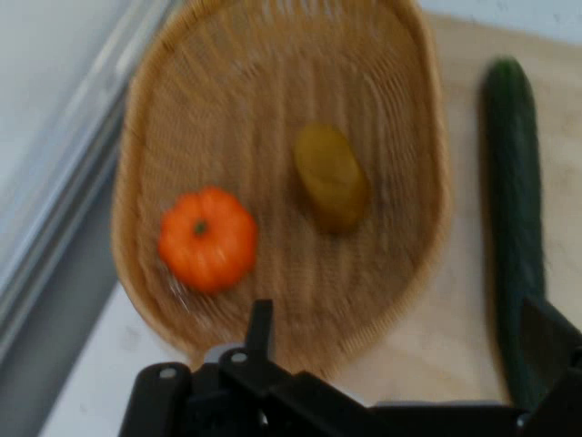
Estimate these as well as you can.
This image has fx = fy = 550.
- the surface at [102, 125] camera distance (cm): 60.1
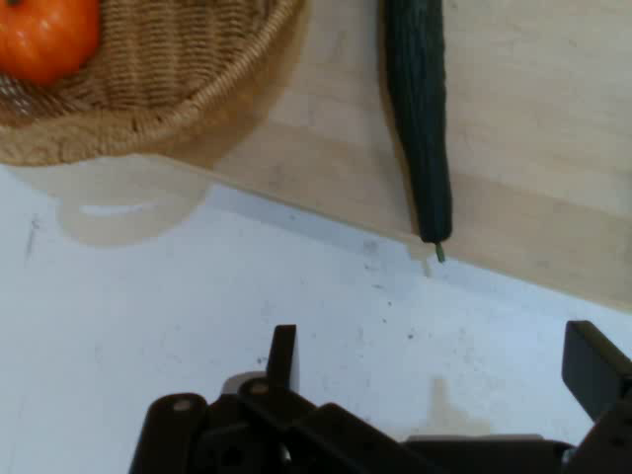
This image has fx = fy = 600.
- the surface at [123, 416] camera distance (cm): 35.6
